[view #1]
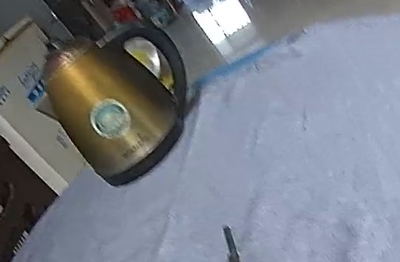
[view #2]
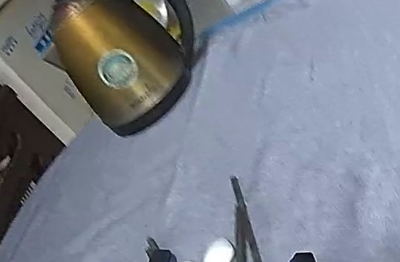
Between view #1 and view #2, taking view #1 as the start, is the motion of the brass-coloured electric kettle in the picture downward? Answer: No
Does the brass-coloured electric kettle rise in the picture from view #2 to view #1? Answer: No
